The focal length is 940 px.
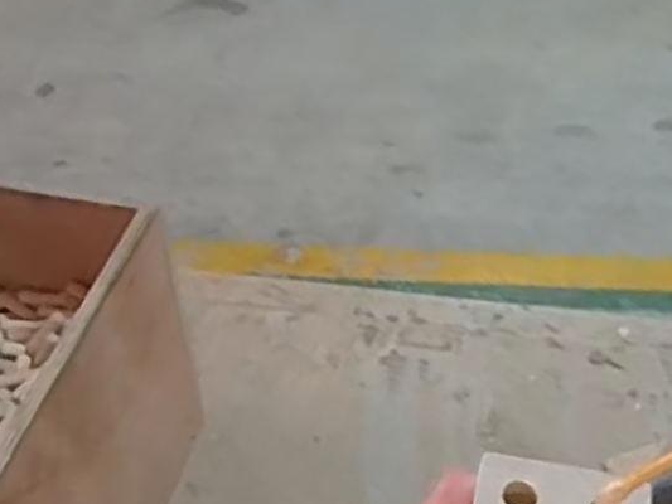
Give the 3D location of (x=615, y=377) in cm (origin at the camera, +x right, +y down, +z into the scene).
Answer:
(24.0, 10.9, 81.3)

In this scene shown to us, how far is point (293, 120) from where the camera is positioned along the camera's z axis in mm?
2546

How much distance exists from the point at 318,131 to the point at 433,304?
5.480 ft

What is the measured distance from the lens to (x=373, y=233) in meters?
2.18

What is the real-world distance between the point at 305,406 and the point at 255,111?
186.8cm

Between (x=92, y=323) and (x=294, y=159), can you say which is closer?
(x=92, y=323)

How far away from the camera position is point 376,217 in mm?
2223

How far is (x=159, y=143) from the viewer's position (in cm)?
253.0

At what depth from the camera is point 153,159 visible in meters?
2.49

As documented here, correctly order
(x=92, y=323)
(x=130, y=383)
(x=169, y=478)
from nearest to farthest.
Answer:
1. (x=92, y=323)
2. (x=130, y=383)
3. (x=169, y=478)

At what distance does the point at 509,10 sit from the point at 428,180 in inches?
30.29

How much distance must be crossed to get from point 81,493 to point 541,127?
6.951 feet

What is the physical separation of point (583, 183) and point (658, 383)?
161.2 centimetres

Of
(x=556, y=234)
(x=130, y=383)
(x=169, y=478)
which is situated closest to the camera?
(x=130, y=383)

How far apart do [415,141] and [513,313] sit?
160.9cm

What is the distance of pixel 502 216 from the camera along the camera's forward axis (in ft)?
7.34

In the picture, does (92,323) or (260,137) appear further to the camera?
(260,137)

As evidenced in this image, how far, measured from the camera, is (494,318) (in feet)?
2.84

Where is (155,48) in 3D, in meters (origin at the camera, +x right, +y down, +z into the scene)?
(-0.533, -0.589, 2.793)

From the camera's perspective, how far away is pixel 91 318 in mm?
553

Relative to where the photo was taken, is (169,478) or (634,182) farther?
(634,182)

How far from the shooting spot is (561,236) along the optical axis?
2234mm

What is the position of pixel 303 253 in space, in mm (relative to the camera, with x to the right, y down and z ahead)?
(-80, 7, 2187)
